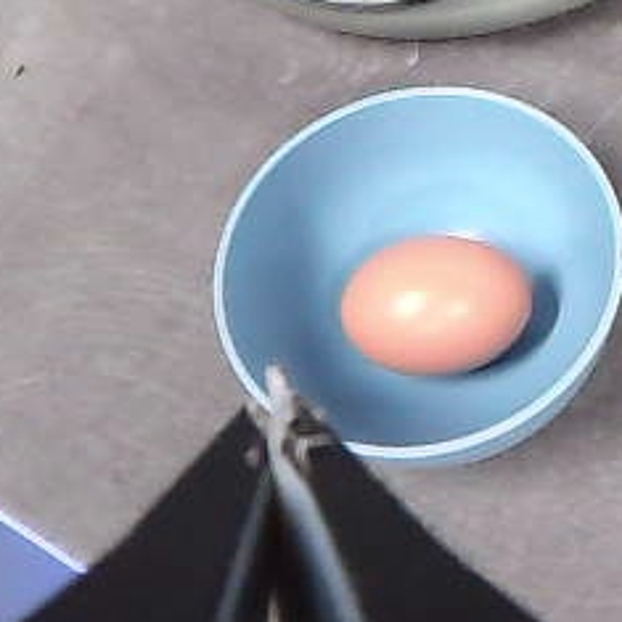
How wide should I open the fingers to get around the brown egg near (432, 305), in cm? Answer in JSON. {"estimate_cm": 6}
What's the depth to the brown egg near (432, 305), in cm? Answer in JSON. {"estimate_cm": 35}
